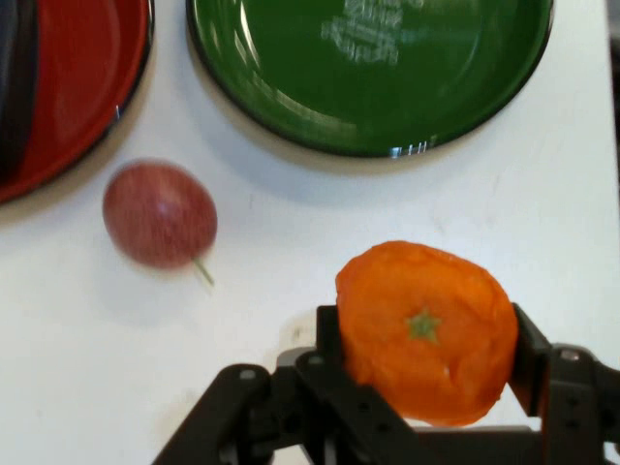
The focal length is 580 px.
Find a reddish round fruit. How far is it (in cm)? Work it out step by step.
Position in the image: (160, 214)
Endpoints: (116, 173), (200, 256)
Span in the image = sqrt((200 - 116)^2 + (256 - 173)^2) = 118 px
Physical span: about 6.5 cm
Depth = focal length * physical span / span in the image = 580 * 6.5 / 118 = 31.9 cm
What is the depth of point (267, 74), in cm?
38.2
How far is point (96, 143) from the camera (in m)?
0.343
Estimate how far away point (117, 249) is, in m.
0.362
